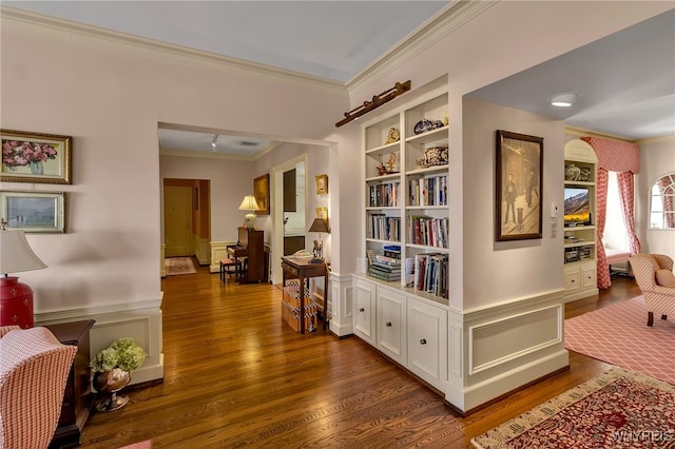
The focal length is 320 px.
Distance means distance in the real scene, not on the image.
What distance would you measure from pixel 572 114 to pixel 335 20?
2.07m

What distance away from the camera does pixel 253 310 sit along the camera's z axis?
181 inches

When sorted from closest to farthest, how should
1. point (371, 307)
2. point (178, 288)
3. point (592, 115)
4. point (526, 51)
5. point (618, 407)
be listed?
point (526, 51) → point (618, 407) → point (371, 307) → point (592, 115) → point (178, 288)

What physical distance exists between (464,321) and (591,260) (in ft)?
14.4

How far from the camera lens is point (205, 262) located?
8.56m

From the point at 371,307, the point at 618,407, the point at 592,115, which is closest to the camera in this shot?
the point at 618,407

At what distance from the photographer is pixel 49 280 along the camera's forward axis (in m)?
2.29

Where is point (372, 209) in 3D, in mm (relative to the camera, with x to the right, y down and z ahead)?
(390, -169, 3488)

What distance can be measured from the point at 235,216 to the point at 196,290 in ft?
7.46

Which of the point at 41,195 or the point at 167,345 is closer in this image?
the point at 41,195

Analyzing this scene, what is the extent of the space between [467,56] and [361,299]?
245cm

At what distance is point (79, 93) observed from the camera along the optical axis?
2.37 m

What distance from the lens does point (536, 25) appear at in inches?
70.0

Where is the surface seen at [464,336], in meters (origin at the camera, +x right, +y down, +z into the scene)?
(0.90, 0.80, 2.24)

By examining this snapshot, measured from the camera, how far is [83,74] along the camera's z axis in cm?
238

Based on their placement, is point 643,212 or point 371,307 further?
point 643,212

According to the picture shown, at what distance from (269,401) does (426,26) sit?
3024 millimetres

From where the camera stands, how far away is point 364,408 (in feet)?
7.46

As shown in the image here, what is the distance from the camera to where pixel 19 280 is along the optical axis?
221cm

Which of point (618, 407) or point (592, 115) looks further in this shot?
point (592, 115)

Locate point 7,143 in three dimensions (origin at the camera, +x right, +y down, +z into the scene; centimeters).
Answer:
(-228, -56, 219)

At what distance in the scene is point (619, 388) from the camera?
2482mm

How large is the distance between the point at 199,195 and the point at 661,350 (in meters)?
9.41
